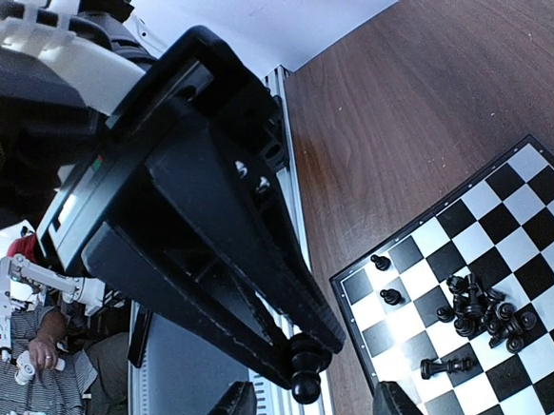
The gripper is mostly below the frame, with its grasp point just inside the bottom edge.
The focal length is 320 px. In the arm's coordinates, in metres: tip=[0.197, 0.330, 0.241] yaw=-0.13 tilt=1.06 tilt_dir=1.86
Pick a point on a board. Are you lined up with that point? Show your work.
Board: pixel (521, 226)
Spot straight below the gripper: (459, 381)
Error right in the image ≈ 0.085 m
Error up in the image ≈ 0.124 m
Image right, in the arm's axes = (cos(yaw), sin(yaw)) = (cos(-0.13), sin(-0.13)) = (0.992, -0.130)
Image up, in the arm's axes = (-sin(yaw), cos(yaw)) = (0.130, 0.992)
Move = error right × image right + error up × image up = 0.085 × (0.992, -0.130) + 0.124 × (0.130, 0.992) = (0.100, 0.112) m
New position = tip + move = (0.197, 0.330) + (0.100, 0.112) = (0.297, 0.442) m
Distance to move = √(0.100² + 0.112²) = 0.150 m
Lined up (within 0.02 m)? 0.150 ≥ 0.02, so no
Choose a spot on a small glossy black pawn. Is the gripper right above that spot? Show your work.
Small glossy black pawn: pixel (382, 262)
Spot straight below the gripper: (459, 381)
Error right in the image ≈ -0.060 m
Error up in the image ≈ 0.129 m
Image right, in the arm's axes = (cos(yaw), sin(yaw)) = (cos(-0.13), sin(-0.13)) = (0.992, -0.130)
Image up, in the arm's axes = (-sin(yaw), cos(yaw)) = (0.130, 0.992)
Move = error right × image right + error up × image up = -0.060 × (0.992, -0.130) + 0.129 × (0.130, 0.992) = (-0.043, 0.136) m
New position = tip + move = (0.197, 0.330) + (-0.043, 0.136) = (0.154, 0.466) m
Distance to move = √((-0.043)² + 0.136²) = 0.143 m
Lined up (within 0.02 m)? 0.143 ≥ 0.02, so no
